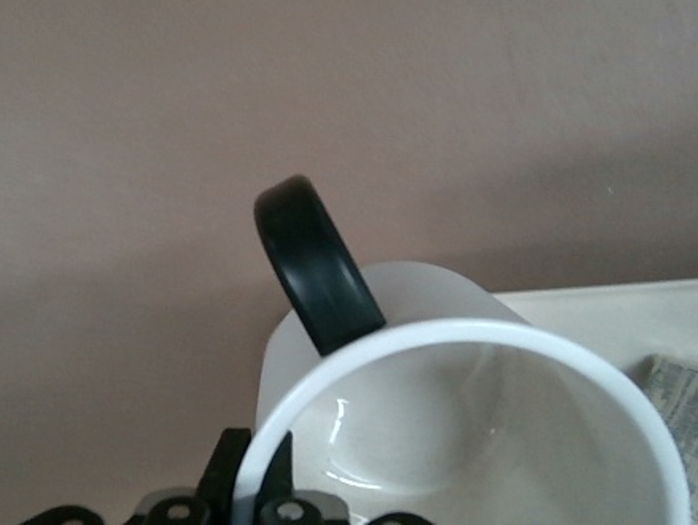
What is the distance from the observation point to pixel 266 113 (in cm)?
32.7

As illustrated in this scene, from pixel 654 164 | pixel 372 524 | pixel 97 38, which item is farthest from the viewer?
pixel 654 164

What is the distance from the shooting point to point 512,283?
1.134 ft

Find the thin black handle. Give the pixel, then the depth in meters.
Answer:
(320, 266), 0.124 meters

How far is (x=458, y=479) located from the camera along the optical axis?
21.3cm

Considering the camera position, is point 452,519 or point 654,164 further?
point 654,164

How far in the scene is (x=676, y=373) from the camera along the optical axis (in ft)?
1.074

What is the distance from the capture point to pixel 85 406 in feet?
1.118

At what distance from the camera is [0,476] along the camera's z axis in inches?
13.51

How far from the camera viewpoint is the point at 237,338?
341 millimetres

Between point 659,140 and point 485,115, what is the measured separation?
0.305 feet

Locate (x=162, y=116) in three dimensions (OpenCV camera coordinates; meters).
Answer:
(-0.100, -0.079, 0.323)

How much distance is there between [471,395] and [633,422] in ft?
0.249

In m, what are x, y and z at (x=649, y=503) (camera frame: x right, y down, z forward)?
(0.069, 0.055, 0.149)

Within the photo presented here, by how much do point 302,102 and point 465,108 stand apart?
0.283 ft

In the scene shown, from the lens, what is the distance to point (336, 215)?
0.335m

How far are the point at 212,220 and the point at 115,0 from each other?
0.128 meters

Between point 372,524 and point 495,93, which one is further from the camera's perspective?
point 495,93
